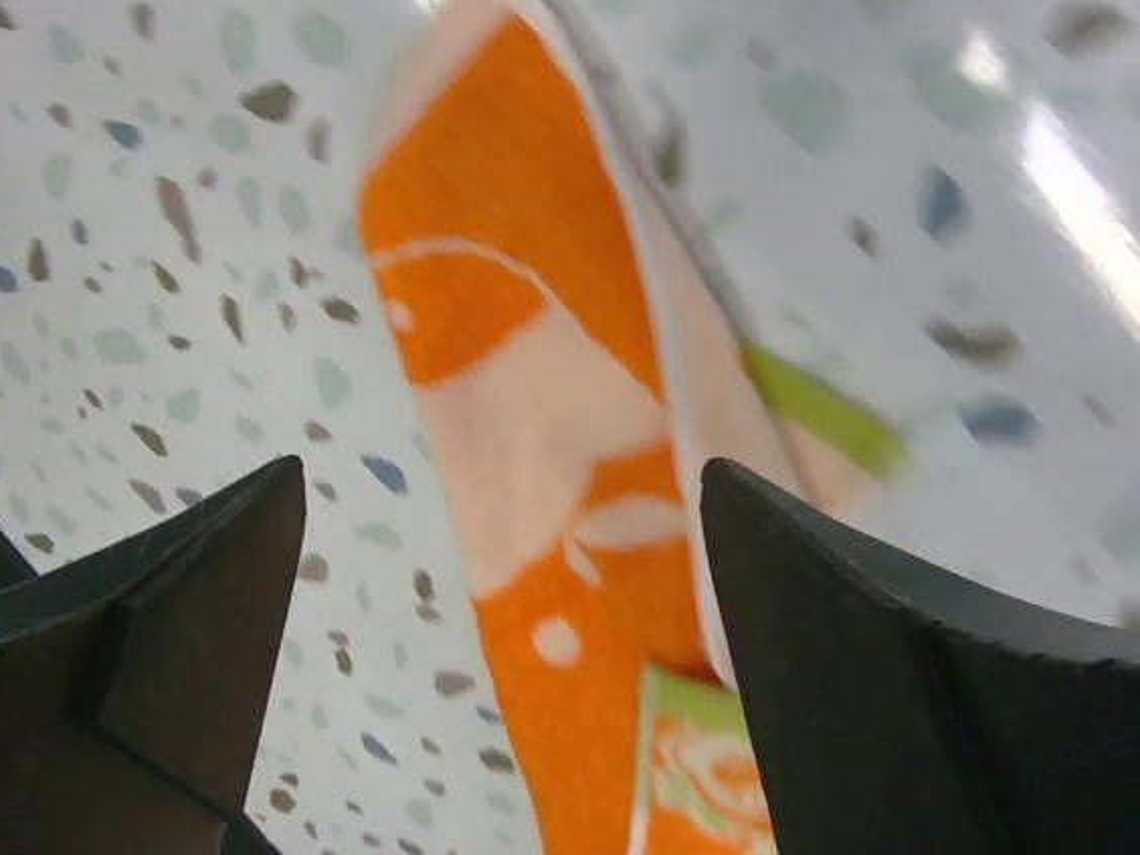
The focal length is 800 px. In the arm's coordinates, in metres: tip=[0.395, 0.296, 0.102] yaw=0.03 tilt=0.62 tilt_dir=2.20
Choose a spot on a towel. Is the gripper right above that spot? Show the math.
Towel: pixel (581, 370)
Going straight down, the gripper lands at: (618, 341)
Gap right in the image ≈ -0.012 m
Gap up in the image ≈ -0.013 m
Image right, in the arm's axes = (cos(yaw), sin(yaw)) = (cos(0.03), sin(0.03)) = (1.000, 0.030)
Image up, in the arm's axes = (-sin(yaw), cos(yaw)) = (-0.030, 1.000)
Move = gap right × image right + gap up × image up = -0.012 × (1.000, 0.030) + (-0.013) × (-0.030, 1.000) = (-0.012, -0.013) m
Target = tip + move = (0.395, 0.296) + (-0.012, -0.013) = (0.383, 0.283) m
Distance to move = √((-0.012)² + (-0.013)²) = 0.018 m
Lined up (within 0.02 m)? 0.018 < 0.02, so yes
